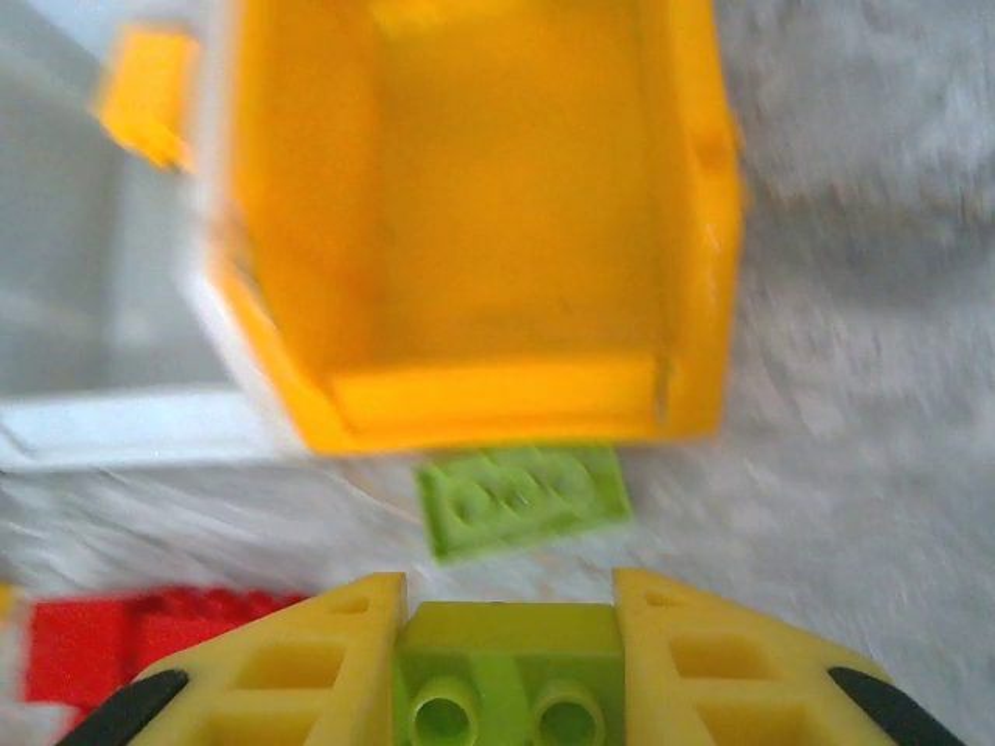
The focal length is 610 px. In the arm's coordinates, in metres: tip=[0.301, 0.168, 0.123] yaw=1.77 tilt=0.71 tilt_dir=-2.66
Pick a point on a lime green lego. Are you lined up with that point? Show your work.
Lime green lego: pixel (504, 661)
Spot straight below the gripper: (506, 603)
Offset right in the picture ≈ 0.005 m
Offset up in the picture ≈ -0.004 m
Picture right, in the arm's axes = (cos(yaw), sin(yaw)) = (cos(1.77), sin(1.77)) = (-0.198, 0.980)
Picture up, in the arm's axes = (-sin(yaw), cos(yaw)) = (-0.980, -0.198)
Move = offset right × picture right + offset up × picture up = 0.005 × (-0.198, 0.980) + (-0.004) × (-0.980, -0.198) = (0.003, 0.006) m
Goal = tip + move = (0.301, 0.168) + (0.003, 0.006) = (0.304, 0.174) m
Length of the move = √(0.003² + 0.006²) = 0.007 m
Lined up (within 0.02 m)? 0.007 < 0.02, so yes
